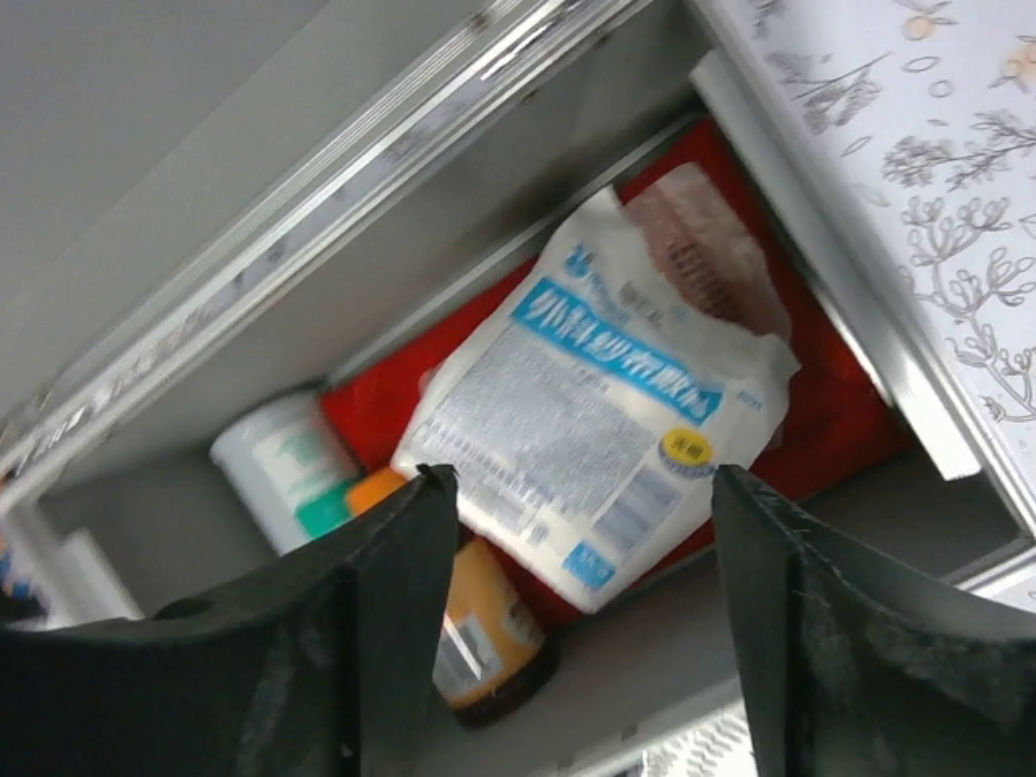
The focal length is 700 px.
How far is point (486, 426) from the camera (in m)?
0.22
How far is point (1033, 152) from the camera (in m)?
0.24
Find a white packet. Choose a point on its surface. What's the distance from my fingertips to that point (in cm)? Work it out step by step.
Where the fingertips would meet: at (583, 482), depth ≈ 14.9 cm
White packet: at (602, 392), depth ≈ 21.4 cm
Ahead = object depth − fingertip depth = 21.4 − 14.9 = 6.5 cm
Right of the fingertips ≈ 0.5 cm
Down from the fingertips ≈ -1.9 cm
Total distance = √(ahead² + right² + down²) = √(6.5² + 0.5² + (-1.9)²) = 6.8 cm
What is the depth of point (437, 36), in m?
0.16
